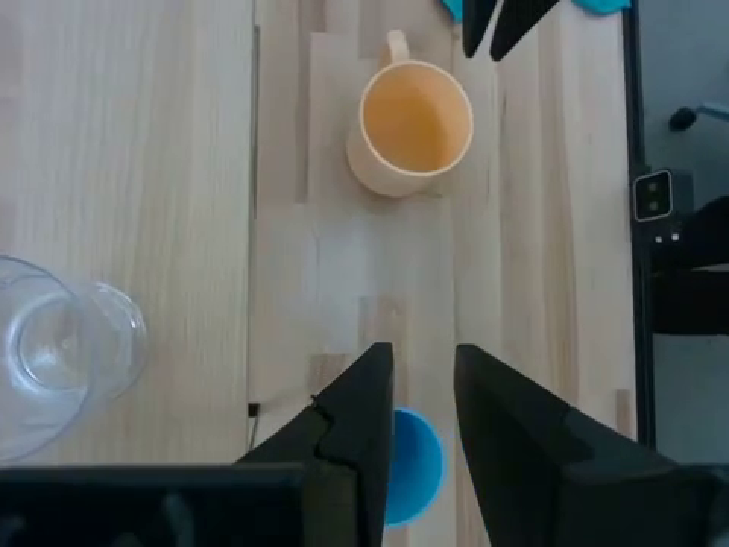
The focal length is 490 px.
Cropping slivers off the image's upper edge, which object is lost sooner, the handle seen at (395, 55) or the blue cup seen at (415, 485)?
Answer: The handle
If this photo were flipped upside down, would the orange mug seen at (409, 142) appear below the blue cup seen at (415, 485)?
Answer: Yes
